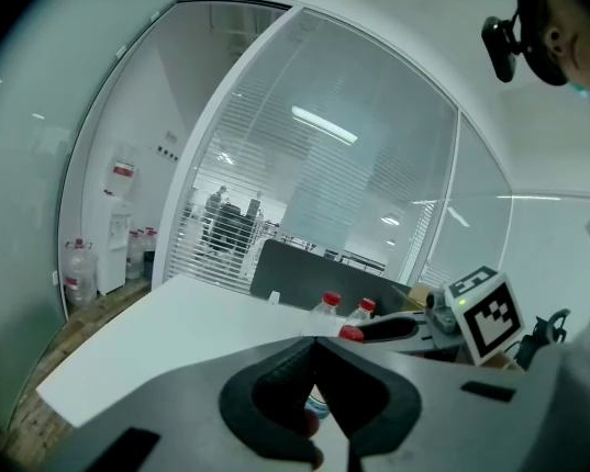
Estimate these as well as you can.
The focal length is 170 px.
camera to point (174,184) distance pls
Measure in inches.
Approx. 22.7 inches.
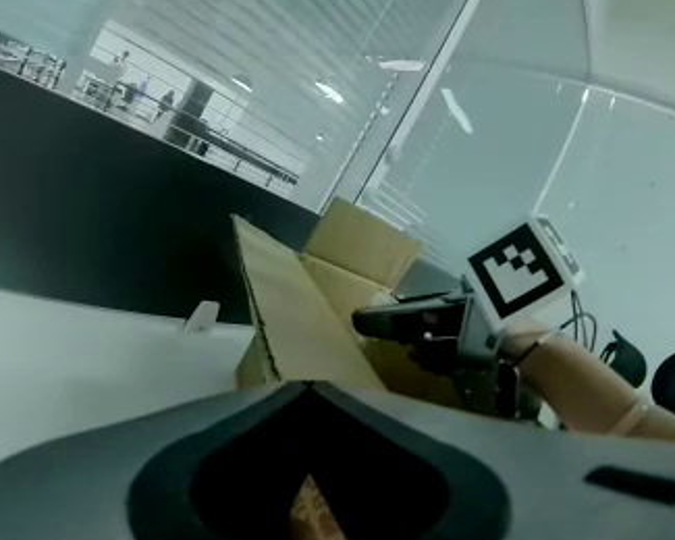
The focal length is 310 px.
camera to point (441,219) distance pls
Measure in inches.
Approx. 35.5 inches.
